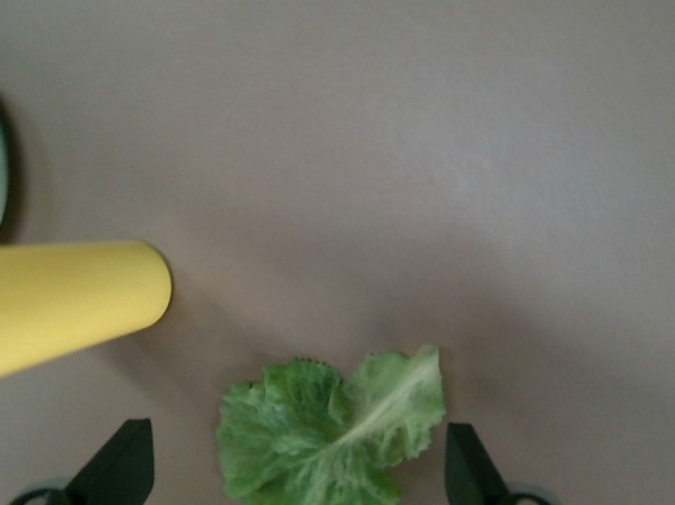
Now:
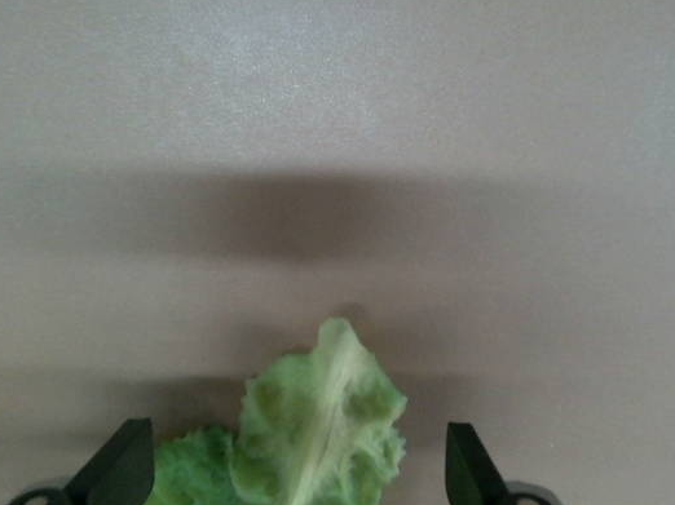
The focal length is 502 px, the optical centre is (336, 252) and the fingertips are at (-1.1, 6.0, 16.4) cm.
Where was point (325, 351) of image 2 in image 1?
[417, 359]
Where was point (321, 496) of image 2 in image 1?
[369, 439]
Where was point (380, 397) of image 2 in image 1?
[432, 402]
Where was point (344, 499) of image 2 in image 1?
[380, 449]
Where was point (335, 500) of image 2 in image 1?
[375, 447]
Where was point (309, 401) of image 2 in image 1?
[394, 382]
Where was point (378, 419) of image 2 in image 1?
[424, 413]
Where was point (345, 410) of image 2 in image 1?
[410, 396]
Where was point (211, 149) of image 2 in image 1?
[419, 226]
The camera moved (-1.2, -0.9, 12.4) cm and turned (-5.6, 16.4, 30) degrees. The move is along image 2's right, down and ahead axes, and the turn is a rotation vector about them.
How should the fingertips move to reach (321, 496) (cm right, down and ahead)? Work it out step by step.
In image 1: (369, 439)
Lens distortion: small
With the camera's turn undone = (369, 439) rotated by (5.6, -16.4, -30) degrees = (306, 383)
Parallax in y = 383 − 496 = -113 px
Pixels from centre = 383 − 252 = 131 px
Depth = (focal length × move down − pixels from centre × move ahead) ÷ parallax = (502 × (-0.9) − 131 × 12.4) ÷ (-113) = (-451.8 − 1624.4) ÷ (-113) = -2076.2 ÷ (-113) = 18.4 cm
Right of the camera = (x − centre x) × depth ÷ focal length = (321 − 336) × 18.4 ÷ 502 = -0.5 cm
Down from the camera = (y − centre y) × depth ÷ focal length = (496 − 252) × 18.4 ÷ 502 = 8.9 cm
Offset = (right, down, depth) − fingertips = (-0.5, 8.9, 18.4) − (-1.1, 6.0, 16.4) = (0.6, 2.9, 2.0) cm
Would closing now pinch that exact spot? no
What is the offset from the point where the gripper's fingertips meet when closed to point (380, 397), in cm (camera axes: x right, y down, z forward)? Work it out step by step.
In image 1: (432, 402)
Lens distortion: small
With the camera's turn undone = (432, 402) rotated by (5.6, -16.4, -30) degrees = (339, 320)
Parallax in y = 320 − 397 = -77 px
Pixels from centre = 320 − 252 = 68 px
Depth = (focal length × move down − pixels from centre × move ahead) ÷ parallax = (502 × (-0.9) − 68 × 12.4) ÷ (-77) = (-451.8 − 843.2) ÷ (-77) = -1295 ÷ (-77) = 16.8 cm
Right of the camera = (x − centre x) × depth ÷ focal length = (380 − 336) × 16.8 ÷ 502 = 1.5 cm
Down from the camera = (y − centre y) × depth ÷ focal length = (397 − 252) × 16.8 ÷ 502 = 4.9 cm
Offset = (right, down, depth) − fingertips = (1.5, 4.9, 16.8) − (-1.1, 6.0, 16.4) = (2.6, -1.1, 0.4) cm
Would closing now pinch that exact spot? maybe
